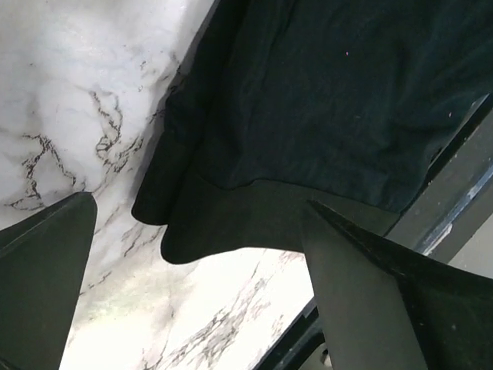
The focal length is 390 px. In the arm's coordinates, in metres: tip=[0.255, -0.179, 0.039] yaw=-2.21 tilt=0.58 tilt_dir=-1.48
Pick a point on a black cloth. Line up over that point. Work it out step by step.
Black cloth: pixel (358, 33)
Going straight down, the gripper lands at: (180, 198)
Gap right in the image ≈ 0.089 m
Gap up in the image ≈ 0.055 m
Image right, in the arm's axes = (cos(yaw), sin(yaw)) = (cos(-2.21), sin(-2.21)) = (-0.597, -0.803)
Image up, in the arm's axes = (-sin(yaw), cos(yaw)) = (0.803, -0.597)
Move = gap right * image right + gap up * image up = 0.089 * (-0.597, -0.803) + 0.055 * (0.803, -0.597) = (-0.009, -0.104) m
Goal = tip + move = (0.255, -0.179) + (-0.009, -0.104) = (0.246, -0.283) m
Distance to move = sqrt((-0.009)^2 + (-0.104)^2) = 0.104 m
Lined up to begin with (within 0.02 m)? 0.104 >= 0.02, so no
